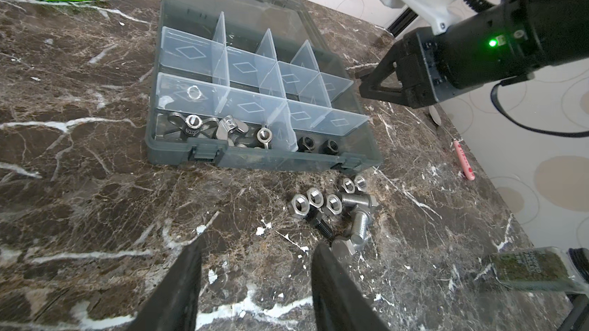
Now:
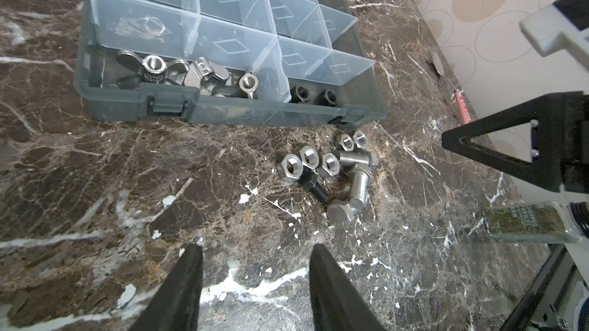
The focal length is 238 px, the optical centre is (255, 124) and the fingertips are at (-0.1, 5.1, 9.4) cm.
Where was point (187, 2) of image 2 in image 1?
[218, 73]
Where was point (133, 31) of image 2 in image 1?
[180, 97]
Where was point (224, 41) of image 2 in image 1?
[246, 104]
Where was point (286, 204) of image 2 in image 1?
[296, 238]
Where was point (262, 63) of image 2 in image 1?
[275, 118]
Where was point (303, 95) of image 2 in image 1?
[309, 144]
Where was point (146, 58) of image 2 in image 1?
[188, 117]
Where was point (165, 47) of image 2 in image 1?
[201, 108]
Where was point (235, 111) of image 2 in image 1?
[253, 158]
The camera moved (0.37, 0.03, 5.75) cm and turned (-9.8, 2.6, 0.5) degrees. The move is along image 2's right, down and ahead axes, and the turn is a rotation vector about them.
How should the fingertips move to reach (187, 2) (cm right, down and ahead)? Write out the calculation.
In image 1: (218, 73)
Lens distortion: small, but non-square pixels can throw off triangulation
Depth by eye ~ 22.0 cm
Right of the camera ~ -6.3 cm
Down from the camera ~ -10.5 cm
Offset = (right, down, depth) - fingertips = (-6.3, -10.5, 22.0) - (-0.1, 5.1, 9.4) = (-6.2, -15.6, 12.6) cm
Between the fingers? no
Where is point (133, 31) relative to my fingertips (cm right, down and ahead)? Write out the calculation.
In image 1: (180, 97)
Lens distortion: small
Corrected for the turn = (180, 97) rotated by (9.8, -2.6, -0.5) degrees = (165, 54)
Parallax in x = 165 - 133 = 32 px
Pixels from centre = 165 - 255 = -90 px
Depth = (focal length * move right - pixels from centre * move ahead) / parallax = (238 * 0.37 - (-90) * 5.75) / 32 = (88.06 - (-517.5)) / 32 = 605.56 / 32 = 18.9 cm
Right of the camera ~ -9.7 cm
Down from the camera ~ -6.9 cm
Offset = (right, down, depth) - fingertips = (-9.7, -6.9, 18.9) - (-0.1, 5.1, 9.4) = (-9.6, -12.0, 9.5) cm
Between the fingers? no
